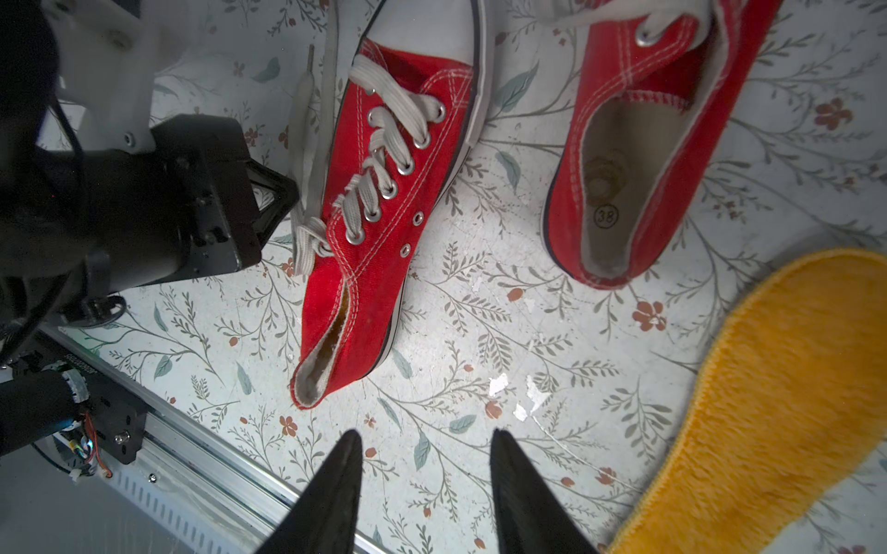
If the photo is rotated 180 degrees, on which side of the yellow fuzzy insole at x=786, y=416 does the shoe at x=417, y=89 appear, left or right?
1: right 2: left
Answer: 1: right
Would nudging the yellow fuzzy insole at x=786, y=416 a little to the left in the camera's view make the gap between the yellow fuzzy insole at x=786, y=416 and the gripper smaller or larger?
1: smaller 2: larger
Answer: 1: smaller
